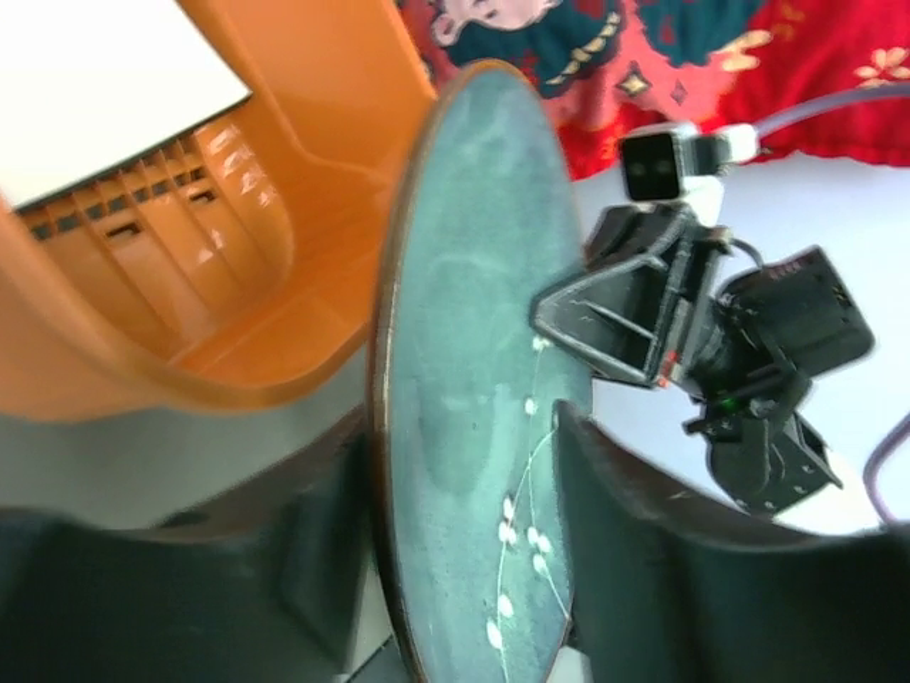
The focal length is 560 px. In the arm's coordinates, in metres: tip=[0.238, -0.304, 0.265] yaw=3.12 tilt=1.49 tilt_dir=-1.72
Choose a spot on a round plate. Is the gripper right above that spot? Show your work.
Round plate: at (485, 234)
Spot straight below the gripper: (416, 427)
Gap right in the picture: about 0.011 m
Gap up in the picture: about 0.072 m
Picture right, in the arm's axes = (cos(yaw), sin(yaw)) = (cos(3.12), sin(3.12)) = (-1.000, 0.022)
Picture up, in the arm's axes = (-sin(yaw), cos(yaw)) = (-0.022, -1.000)
Move = gap right * picture right + gap up * picture up = 0.011 * (-1.000, 0.022) + 0.072 * (-0.022, -1.000) = (-0.013, -0.072) m
Target = tip + move = (0.238, -0.304) + (-0.013, -0.072) = (0.225, -0.376) m
Length of the move = sqrt((-0.013)^2 + (-0.072)^2) = 0.073 m
Lined up (within 0.02 m)? 0.073 >= 0.02, so no
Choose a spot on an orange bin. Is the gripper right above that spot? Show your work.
Orange bin: at (201, 278)
Spot straight below the gripper: (416, 427)
Gap right in the picture: about 0.021 m, after correcting for the viewing angle (in raw pixels, the point is left of the landing spot)
Gap up in the picture: about 0.150 m
Picture right, in the arm's axes = (cos(yaw), sin(yaw)) = (cos(3.12), sin(3.12)) = (-1.000, 0.022)
Picture up, in the arm's axes = (-sin(yaw), cos(yaw)) = (-0.022, -1.000)
Move = gap right * picture right + gap up * picture up = 0.021 * (-1.000, 0.022) + 0.150 * (-0.022, -1.000) = (-0.024, -0.150) m
Target = tip + move = (0.238, -0.304) + (-0.024, -0.150) = (0.214, -0.454) m
Length of the move = sqrt((-0.024)^2 + (-0.150)^2) = 0.152 m
Lined up (within 0.02 m)? 0.152 >= 0.02, so no
